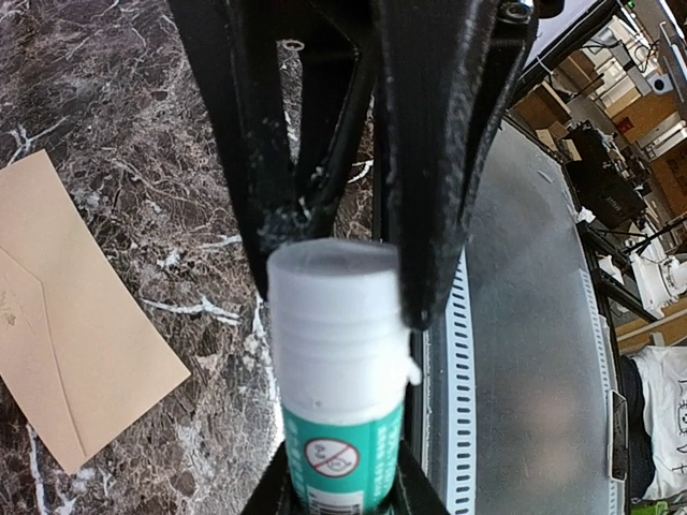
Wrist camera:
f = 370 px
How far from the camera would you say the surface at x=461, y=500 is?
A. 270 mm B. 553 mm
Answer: A
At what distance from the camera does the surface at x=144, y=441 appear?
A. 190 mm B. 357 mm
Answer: A
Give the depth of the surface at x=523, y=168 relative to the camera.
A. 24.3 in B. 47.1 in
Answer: A
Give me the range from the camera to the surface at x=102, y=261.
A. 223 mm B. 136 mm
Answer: A
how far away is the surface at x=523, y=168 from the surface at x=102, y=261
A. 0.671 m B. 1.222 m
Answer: A
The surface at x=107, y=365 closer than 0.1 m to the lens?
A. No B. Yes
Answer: A
